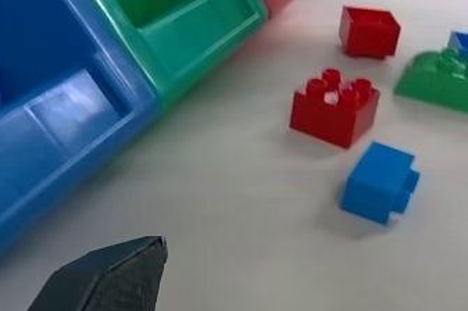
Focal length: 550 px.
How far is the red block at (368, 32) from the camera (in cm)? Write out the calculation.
True span ≈ 3.5 cm
Opposite edges: (341, 30), (399, 36)
Span in the image = √((399 − 341)² + (36 − 30)²) = 58 px
Depth = focal length × true span / span in the image = 550 × 3.5 / 58 = 33.2 cm
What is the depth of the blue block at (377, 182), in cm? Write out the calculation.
True span ≈ 2.4 cm
Opposite edges: (351, 173), (411, 194)
Span in the image = √((411 − 351)² + (194 − 173)²) = 64 px
Depth = focal length × true span / span in the image = 550 × 2.4 / 64 = 20.6 cm
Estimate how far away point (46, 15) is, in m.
0.169
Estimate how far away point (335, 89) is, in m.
0.255
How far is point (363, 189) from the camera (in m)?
0.200
